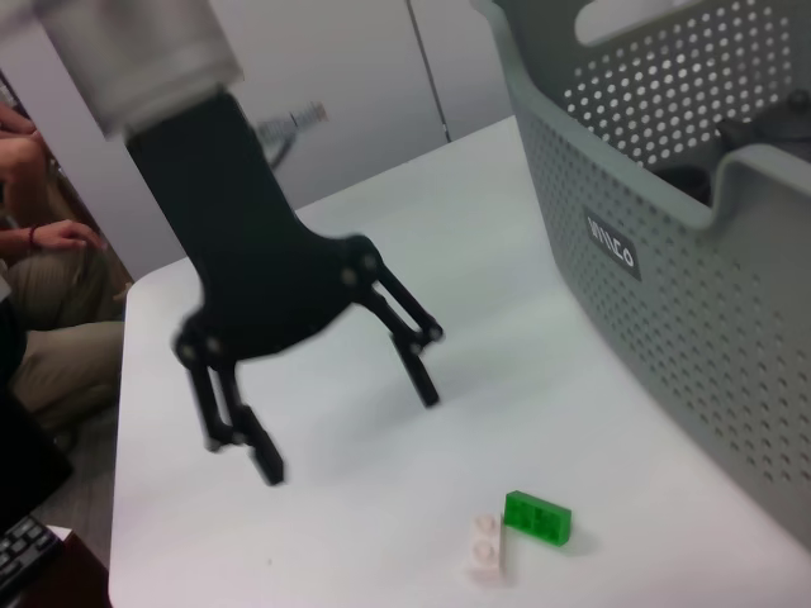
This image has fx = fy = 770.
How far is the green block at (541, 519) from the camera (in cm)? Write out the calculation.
Physical size ≈ 3.3 cm
Endpoints: (505, 506), (569, 530)
Size in pixels = √((569 − 505)² + (530 − 506)²) = 68 px
Depth = focal length × physical size / size in pixels = 770 × 3.3 / 68 = 37.4 cm
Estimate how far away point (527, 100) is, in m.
0.391
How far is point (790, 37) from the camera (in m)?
0.524
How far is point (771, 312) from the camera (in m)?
0.257
